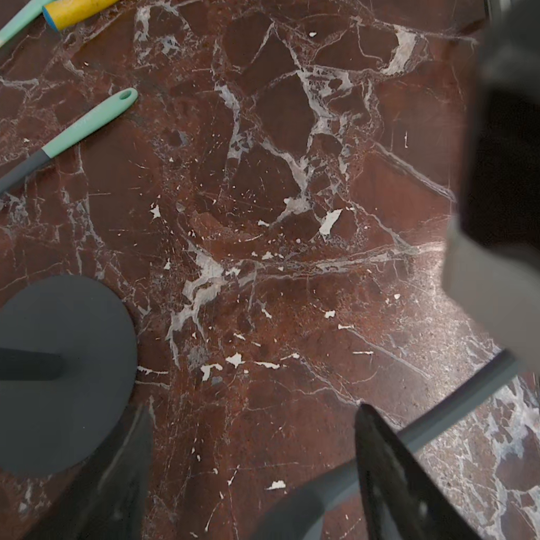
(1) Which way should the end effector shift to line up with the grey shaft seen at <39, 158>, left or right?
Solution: Left
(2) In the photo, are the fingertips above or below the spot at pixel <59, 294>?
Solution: Below
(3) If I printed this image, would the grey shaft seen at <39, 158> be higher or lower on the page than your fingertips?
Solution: Higher
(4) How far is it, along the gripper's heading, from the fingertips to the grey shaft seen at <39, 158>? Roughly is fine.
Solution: Approx. 269 millimetres
